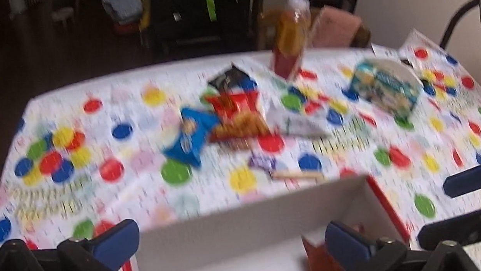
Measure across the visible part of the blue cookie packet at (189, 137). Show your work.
True size ~ 8.4 cm
Opposite edges: (180, 161), (201, 111)
Size in the image = sqrt((201 - 180)**2 + (161 - 111)**2) = 54 px
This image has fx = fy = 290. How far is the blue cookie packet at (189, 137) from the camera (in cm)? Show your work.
Depth = focal length * true size / size in the image = 290 * 8.4 / 54 = 45.1 cm
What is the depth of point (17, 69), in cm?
191.0
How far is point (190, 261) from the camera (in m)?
0.308
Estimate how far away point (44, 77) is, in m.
1.821
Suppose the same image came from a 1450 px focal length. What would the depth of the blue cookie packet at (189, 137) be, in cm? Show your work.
Depth = focal length * true size / size in the image = 1450 * 8.4 / 54 = 225.6 cm
